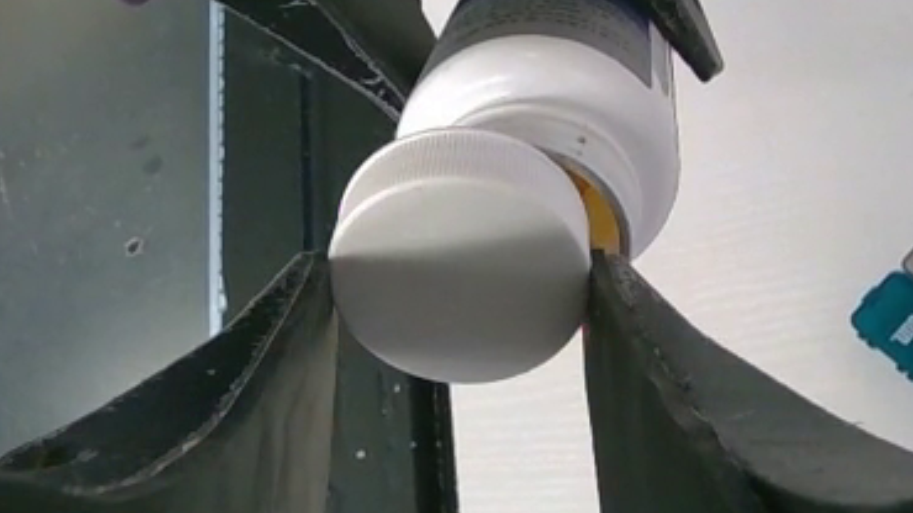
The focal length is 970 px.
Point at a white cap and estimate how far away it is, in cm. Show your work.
Location: (457, 247)
Edges: (331, 255), (588, 255)
Size in pixels = 588 - 331 = 257 px
True size ≈ 3.6 cm
Depth = focal length · true size / size in pixels = 970 · 3.6 / 257 = 13.6 cm
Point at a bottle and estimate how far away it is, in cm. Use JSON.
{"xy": [536, 154], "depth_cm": 13.8}
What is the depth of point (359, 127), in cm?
52.4
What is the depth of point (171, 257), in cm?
56.6
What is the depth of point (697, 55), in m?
0.201
